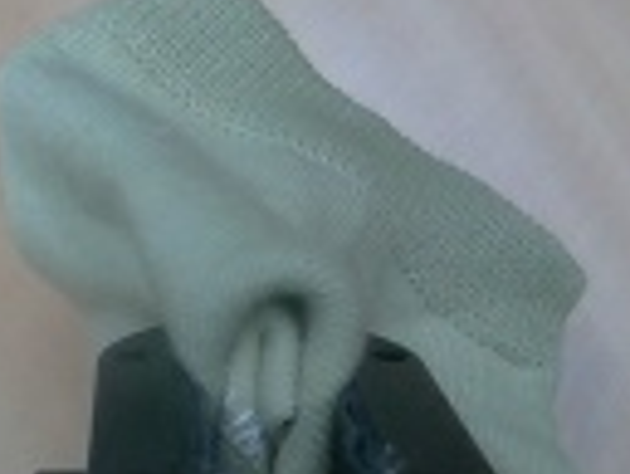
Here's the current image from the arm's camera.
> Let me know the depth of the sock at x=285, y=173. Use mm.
101 millimeters or so.
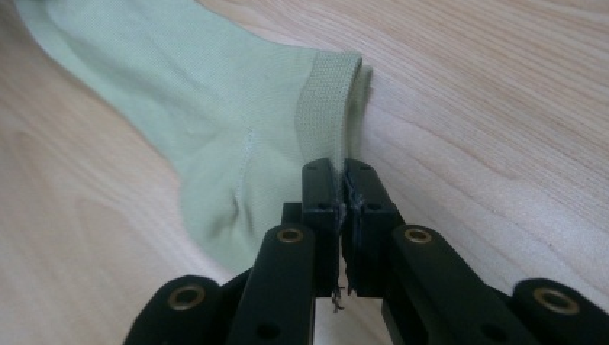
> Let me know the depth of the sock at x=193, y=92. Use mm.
133 millimeters or so.
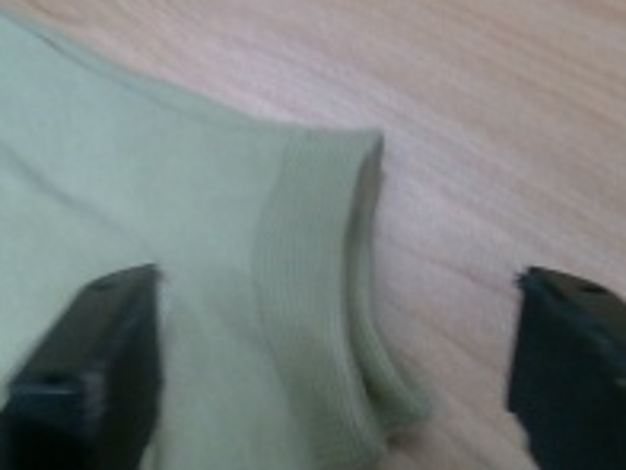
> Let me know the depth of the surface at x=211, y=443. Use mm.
136 millimeters or so.
